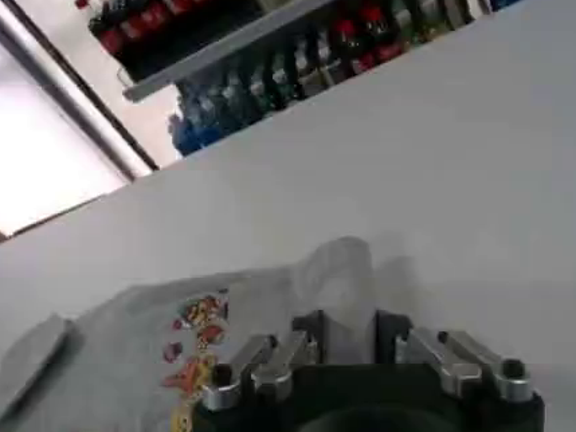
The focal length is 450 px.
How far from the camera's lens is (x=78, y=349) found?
0.35 metres

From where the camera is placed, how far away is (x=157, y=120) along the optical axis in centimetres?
213.6

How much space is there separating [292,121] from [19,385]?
31.4 centimetres

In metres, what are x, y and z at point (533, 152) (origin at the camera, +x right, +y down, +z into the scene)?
(0.149, -0.039, 0.254)

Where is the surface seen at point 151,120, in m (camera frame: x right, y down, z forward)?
(-0.618, -0.437, 2.140)

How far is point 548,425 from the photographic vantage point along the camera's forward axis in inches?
5.97

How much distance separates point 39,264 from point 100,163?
195.0 cm

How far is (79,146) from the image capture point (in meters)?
2.27

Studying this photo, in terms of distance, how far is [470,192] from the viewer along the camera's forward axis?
257 mm

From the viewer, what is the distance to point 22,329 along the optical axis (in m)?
0.42

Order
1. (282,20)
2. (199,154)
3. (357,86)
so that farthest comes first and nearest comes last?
1. (282,20)
2. (199,154)
3. (357,86)

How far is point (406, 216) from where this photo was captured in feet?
0.89

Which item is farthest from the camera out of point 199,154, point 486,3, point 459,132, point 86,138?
point 86,138

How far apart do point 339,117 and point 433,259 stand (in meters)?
0.21

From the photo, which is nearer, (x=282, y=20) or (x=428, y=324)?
(x=428, y=324)

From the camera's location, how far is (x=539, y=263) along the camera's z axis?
0.657 feet

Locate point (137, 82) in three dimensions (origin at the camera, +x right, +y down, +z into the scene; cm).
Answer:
(-40.8, -36.6, 129.2)

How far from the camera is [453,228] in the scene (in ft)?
0.80

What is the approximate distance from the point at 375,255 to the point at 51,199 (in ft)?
8.51

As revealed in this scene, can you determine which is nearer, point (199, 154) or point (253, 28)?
point (199, 154)

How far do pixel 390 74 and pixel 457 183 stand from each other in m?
0.19

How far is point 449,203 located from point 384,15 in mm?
1076

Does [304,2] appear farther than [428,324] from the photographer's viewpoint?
Yes
